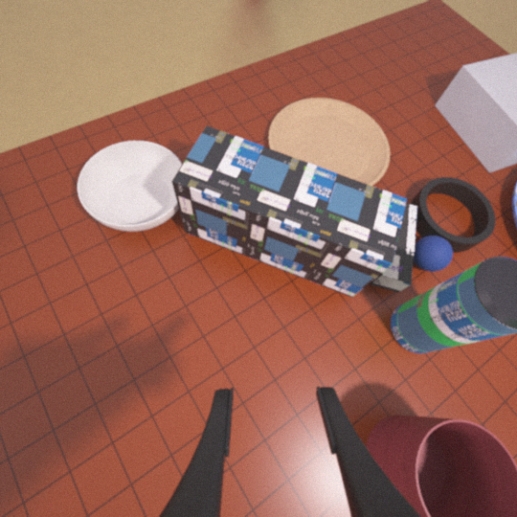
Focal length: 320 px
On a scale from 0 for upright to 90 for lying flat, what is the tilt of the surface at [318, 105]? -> 62 degrees
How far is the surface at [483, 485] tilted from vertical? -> 1 degree
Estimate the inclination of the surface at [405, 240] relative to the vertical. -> 90 degrees
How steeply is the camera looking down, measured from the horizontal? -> 66 degrees
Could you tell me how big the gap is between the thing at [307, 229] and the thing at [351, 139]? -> 0.04 metres
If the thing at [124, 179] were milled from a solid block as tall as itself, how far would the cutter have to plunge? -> 0.03 metres
